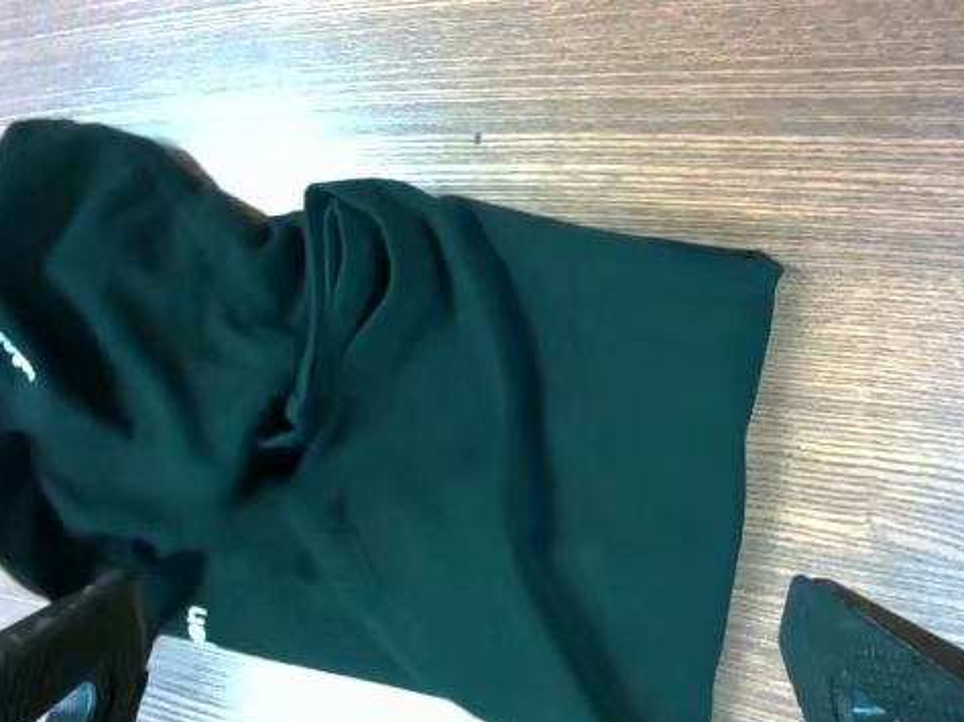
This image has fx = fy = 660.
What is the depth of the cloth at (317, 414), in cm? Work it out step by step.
Real size ≈ 22.1 cm
Endpoints: (269, 658), (363, 182)
Apparent size = √((363 - 269)² + (658 - 182)²) = 485 px
Depth = focal length × real size / apparent size = 660 × 22.1 / 485 = 30.1 cm
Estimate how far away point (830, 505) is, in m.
0.241
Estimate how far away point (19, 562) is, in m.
0.313
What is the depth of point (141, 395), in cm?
29.0
